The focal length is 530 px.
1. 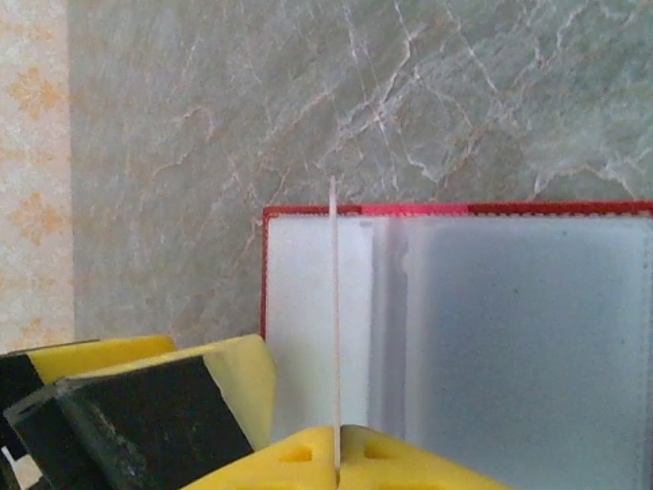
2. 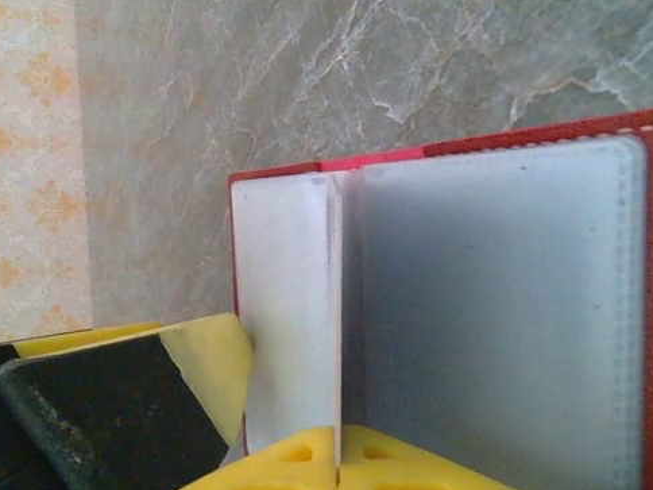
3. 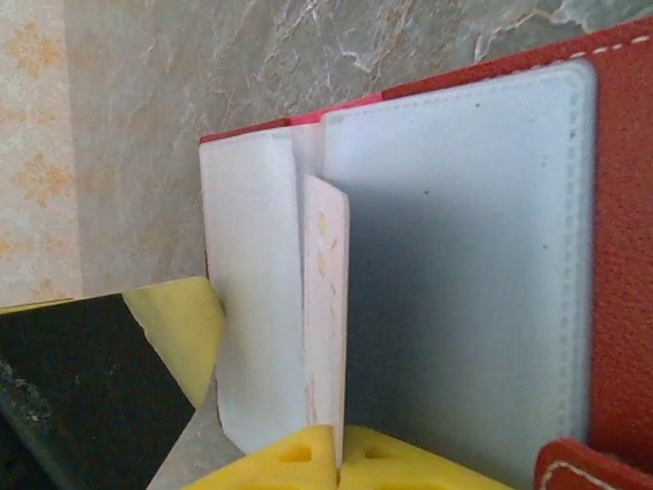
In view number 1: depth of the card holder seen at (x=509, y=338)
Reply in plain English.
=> Relative to the camera, the card holder seen at (x=509, y=338) sits at a depth of 10.8cm.
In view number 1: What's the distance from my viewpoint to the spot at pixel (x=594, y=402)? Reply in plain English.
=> By my estimate, the spot at pixel (x=594, y=402) is 9.4cm from the camera.
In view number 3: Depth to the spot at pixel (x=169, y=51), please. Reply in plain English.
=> The z-distance from the camera to the spot at pixel (x=169, y=51) is 23.8cm.
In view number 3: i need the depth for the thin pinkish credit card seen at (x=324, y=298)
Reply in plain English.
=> Along the camera's viewing axis, the thin pinkish credit card seen at (x=324, y=298) is 8.9cm out.
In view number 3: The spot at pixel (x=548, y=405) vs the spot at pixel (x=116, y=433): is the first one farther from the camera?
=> no
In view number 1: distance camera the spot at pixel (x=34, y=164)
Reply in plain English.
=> The image puts the spot at pixel (x=34, y=164) at a depth of 60.1cm.
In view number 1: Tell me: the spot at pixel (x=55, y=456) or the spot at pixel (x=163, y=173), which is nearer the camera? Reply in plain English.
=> Of the spot at pixel (x=55, y=456) and the spot at pixel (x=163, y=173), the camera is closer to the spot at pixel (x=55, y=456).
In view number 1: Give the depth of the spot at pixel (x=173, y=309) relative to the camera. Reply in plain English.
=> Measured from the camera, the spot at pixel (x=173, y=309) is 31.4cm away.
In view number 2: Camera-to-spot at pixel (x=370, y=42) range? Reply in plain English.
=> Looking through the camera, the spot at pixel (x=370, y=42) is about 12.5cm away.
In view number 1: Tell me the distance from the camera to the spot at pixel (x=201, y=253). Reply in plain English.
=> The distance between the lens and the spot at pixel (x=201, y=253) is 27.4cm.
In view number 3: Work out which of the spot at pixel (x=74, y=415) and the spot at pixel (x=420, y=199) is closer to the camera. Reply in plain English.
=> Looking at the spot at pixel (x=74, y=415) and the spot at pixel (x=420, y=199), the camera sits closer to the spot at pixel (x=420, y=199).
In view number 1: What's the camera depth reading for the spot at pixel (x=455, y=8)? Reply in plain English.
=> The distance between the lens and the spot at pixel (x=455, y=8) is 13.3cm.
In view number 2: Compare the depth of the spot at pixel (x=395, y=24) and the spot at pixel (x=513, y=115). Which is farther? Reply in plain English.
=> Checking the spot at pixel (x=395, y=24) against the spot at pixel (x=513, y=115), the farther from the camera turns out to be the spot at pixel (x=395, y=24).
